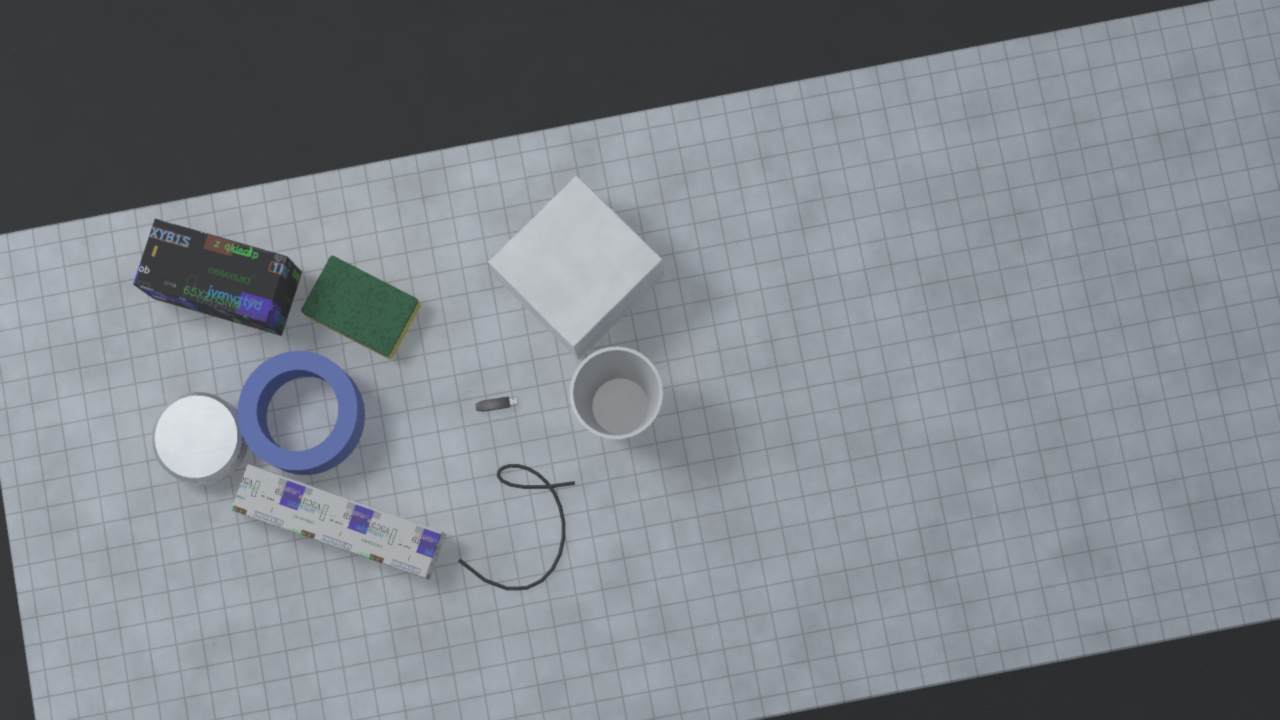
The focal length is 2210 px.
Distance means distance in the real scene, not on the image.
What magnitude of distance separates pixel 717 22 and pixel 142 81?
2.428 ft

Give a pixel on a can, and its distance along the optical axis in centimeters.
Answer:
(198, 438), 205.7 centimeters

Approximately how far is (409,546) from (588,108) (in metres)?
0.930

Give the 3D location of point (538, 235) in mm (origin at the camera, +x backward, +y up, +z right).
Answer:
(-2028, 114, -93)

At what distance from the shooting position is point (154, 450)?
6.758ft

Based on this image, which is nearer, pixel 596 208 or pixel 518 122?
pixel 596 208

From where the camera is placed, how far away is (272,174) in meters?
2.811

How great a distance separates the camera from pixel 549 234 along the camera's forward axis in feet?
6.653

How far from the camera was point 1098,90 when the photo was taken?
2.117 meters

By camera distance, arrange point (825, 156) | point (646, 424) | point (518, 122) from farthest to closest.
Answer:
point (518, 122), point (825, 156), point (646, 424)

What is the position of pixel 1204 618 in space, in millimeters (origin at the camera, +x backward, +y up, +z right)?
(-2040, -238, 521)

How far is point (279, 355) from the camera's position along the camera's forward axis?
2.053 meters

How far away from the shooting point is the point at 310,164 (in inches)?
110.69

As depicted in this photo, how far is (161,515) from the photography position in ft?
6.834

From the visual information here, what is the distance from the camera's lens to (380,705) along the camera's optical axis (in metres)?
2.051

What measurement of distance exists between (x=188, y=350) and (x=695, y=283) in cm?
48.7

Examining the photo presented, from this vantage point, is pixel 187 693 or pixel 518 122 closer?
pixel 187 693

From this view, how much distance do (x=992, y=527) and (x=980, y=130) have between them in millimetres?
379
